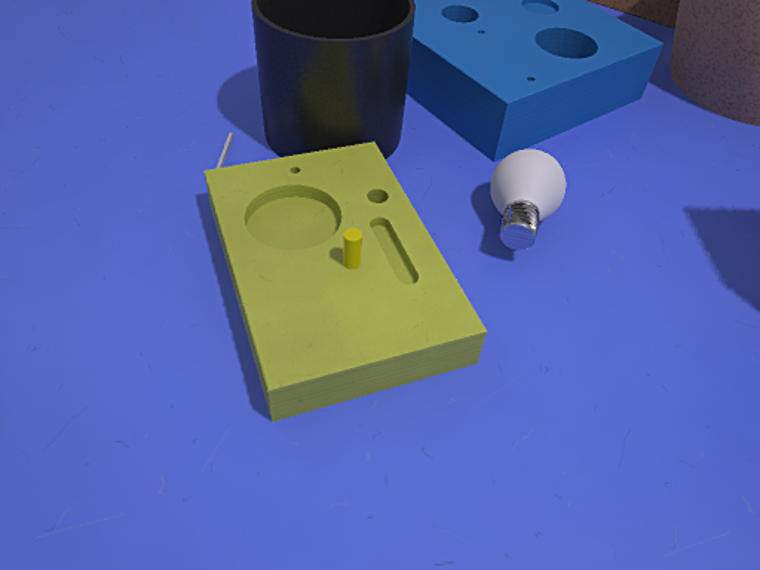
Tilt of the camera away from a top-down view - 42°
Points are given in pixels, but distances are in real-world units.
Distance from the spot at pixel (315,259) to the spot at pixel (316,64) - 9.6 cm
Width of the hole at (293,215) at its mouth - 4.4 cm
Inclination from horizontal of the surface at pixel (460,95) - 90°
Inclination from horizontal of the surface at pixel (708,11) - 82°
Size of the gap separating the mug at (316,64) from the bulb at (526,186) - 6.1 cm
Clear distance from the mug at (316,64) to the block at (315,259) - 0.6 cm
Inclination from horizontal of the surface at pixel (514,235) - 90°
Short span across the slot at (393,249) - 0.9 cm
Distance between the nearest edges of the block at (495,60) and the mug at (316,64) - 2.1 cm
